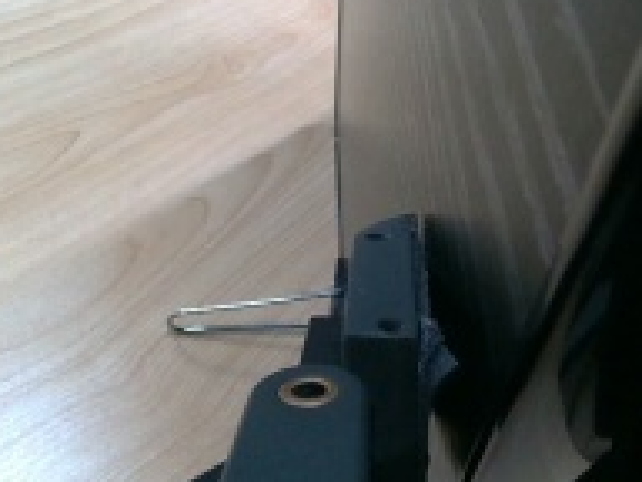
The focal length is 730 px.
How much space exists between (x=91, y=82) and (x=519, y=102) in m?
0.33

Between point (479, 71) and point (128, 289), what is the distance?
23.9 centimetres

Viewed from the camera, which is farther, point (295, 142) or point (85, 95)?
point (295, 142)

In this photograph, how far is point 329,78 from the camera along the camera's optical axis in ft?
1.43

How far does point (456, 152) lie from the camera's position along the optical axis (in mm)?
99

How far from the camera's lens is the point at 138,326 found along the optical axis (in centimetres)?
29.4

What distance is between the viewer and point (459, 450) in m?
0.09

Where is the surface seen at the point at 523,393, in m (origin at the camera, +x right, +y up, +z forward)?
(0.021, -0.016, 0.072)

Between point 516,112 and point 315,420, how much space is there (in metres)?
0.04

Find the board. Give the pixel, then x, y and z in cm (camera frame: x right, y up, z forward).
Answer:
(463, 88), at (1.9, 2.1, 9.7)

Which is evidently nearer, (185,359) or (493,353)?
(493,353)

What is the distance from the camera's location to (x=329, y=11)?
1.585 ft

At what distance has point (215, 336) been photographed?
302 mm

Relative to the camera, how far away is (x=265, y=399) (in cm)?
7.6

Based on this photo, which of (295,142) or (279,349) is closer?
(279,349)

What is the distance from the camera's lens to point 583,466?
0.261ft

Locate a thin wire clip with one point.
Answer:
(249, 316)

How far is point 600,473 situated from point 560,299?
2.9cm

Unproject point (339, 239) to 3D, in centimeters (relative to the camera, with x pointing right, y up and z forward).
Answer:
(0.9, 0.1, 34.0)
